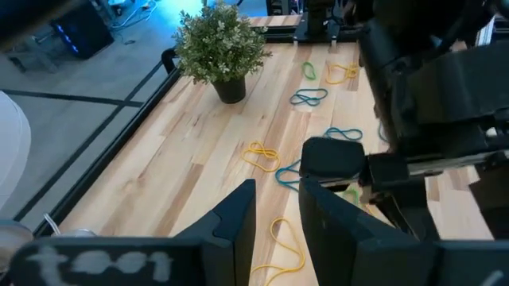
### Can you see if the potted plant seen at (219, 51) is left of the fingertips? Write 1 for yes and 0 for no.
1

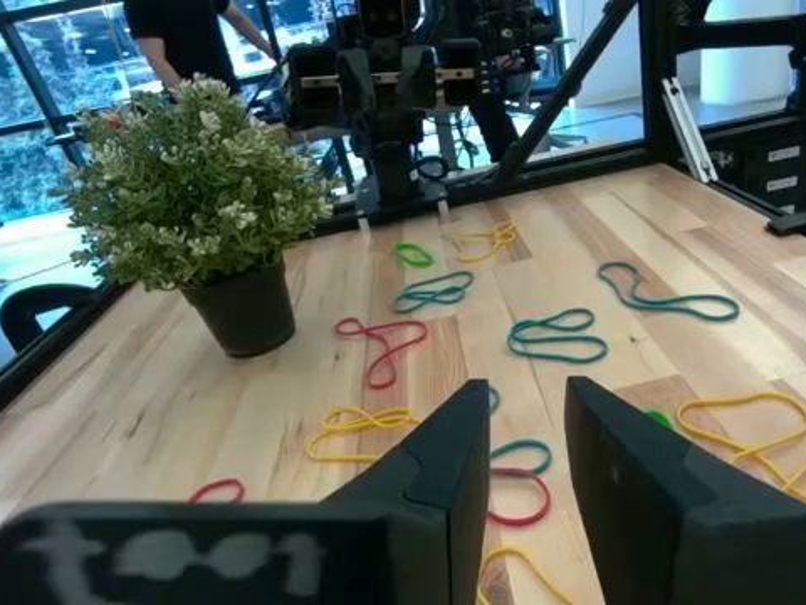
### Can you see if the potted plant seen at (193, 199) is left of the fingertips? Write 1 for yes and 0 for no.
1

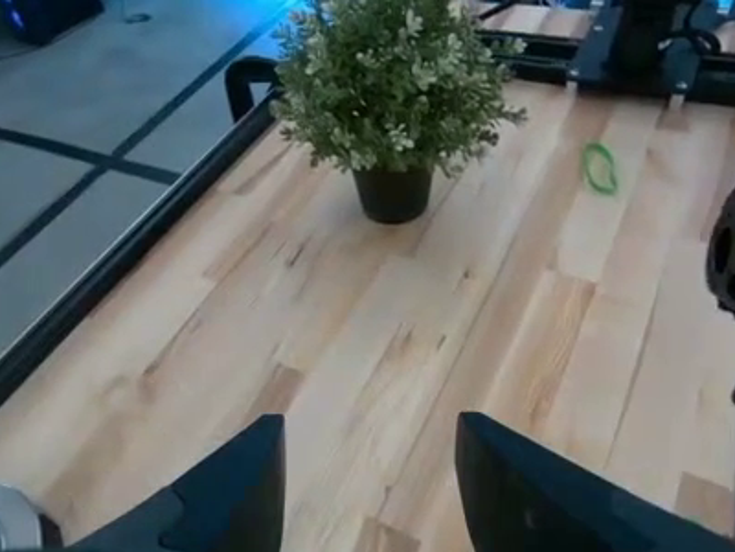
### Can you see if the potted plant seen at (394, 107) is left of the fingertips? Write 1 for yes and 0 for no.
0

